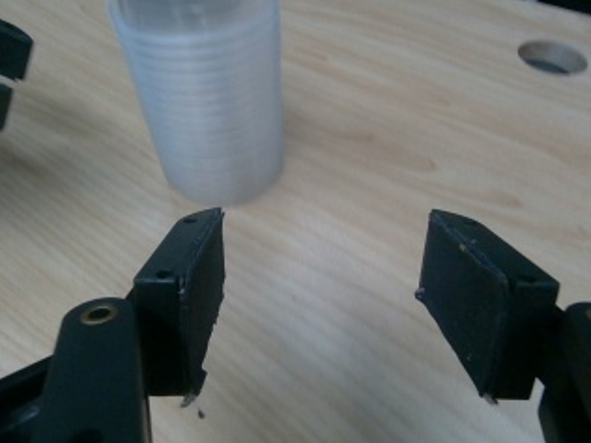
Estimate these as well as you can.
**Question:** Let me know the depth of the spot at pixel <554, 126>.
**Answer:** 26.8cm

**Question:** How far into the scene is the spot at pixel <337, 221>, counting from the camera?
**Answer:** 21.8cm

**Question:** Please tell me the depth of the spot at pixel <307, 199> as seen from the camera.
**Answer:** 22.7cm

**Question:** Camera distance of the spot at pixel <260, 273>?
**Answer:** 19.8cm

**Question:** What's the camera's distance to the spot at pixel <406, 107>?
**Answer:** 27.9cm

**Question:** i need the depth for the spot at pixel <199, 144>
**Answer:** 19.0cm

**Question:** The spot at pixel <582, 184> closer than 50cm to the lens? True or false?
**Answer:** true

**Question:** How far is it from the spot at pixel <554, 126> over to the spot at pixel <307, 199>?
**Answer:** 17.4cm

